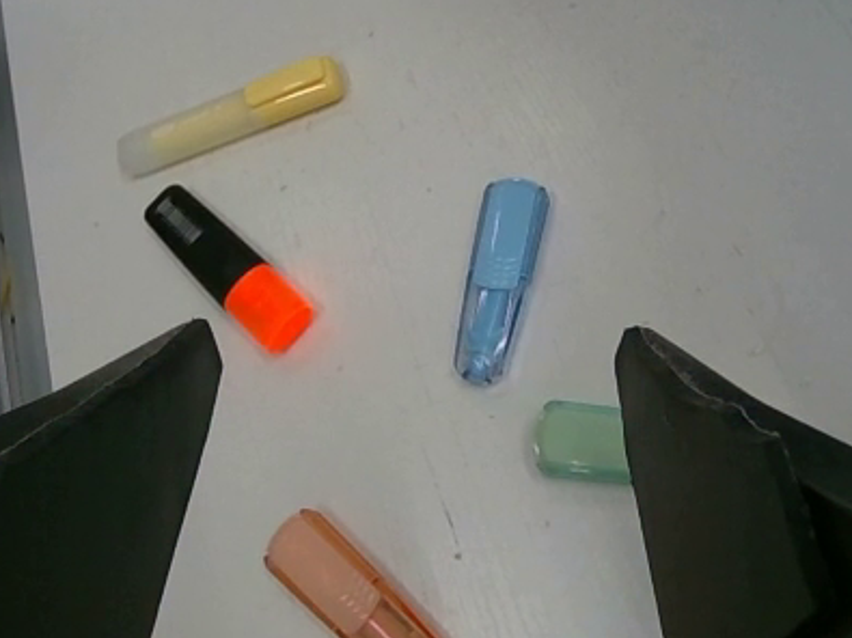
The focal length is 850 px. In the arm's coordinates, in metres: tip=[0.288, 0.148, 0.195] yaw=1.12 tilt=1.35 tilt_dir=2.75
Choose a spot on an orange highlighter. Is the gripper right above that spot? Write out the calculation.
Orange highlighter: pixel (227, 268)
Where the gripper would land: (555, 509)
Error right in the picture ≈ -0.136 m
Error up in the picture ≈ 0.104 m
Picture right, in the arm's axes = (cos(yaw), sin(yaw)) = (cos(1.12), sin(1.12)) = (0.436, 0.900)
Picture up, in the arm's axes = (-sin(yaw), cos(yaw)) = (-0.900, 0.436)
Move = error right × picture right + error up × picture up = -0.136 × (0.436, 0.900) + 0.104 × (-0.900, 0.436) = (-0.153, -0.077) m
New position = tip + move = (0.288, 0.148) + (-0.153, -0.077) = (0.135, 0.071) m
Distance to move = √((-0.153)² + (-0.077)²) = 0.171 m
Lined up (within 0.02 m)? 0.171 ≥ 0.02, so no
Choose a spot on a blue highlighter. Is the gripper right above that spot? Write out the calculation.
Blue highlighter: pixel (516, 207)
Where the gripper would land: (555, 509)
Error right in the picture ≈ -0.008 m
Error up in the picture ≈ 0.117 m
Picture right, in the arm's axes = (cos(yaw), sin(yaw)) = (cos(1.12), sin(1.12)) = (0.436, 0.900)
Picture up, in the arm's axes = (-sin(yaw), cos(yaw)) = (-0.900, 0.436)
Move = error right × picture right + error up × picture up = -0.008 × (0.436, 0.900) + 0.117 × (-0.900, 0.436) = (-0.109, 0.044) m
New position = tip + move = (0.288, 0.148) + (-0.109, 0.044) = (0.179, 0.192) m
Distance to move = √((-0.109)² + 0.044²) = 0.118 m
Lined up (within 0.02 m)? 0.118 ≥ 0.02, so no
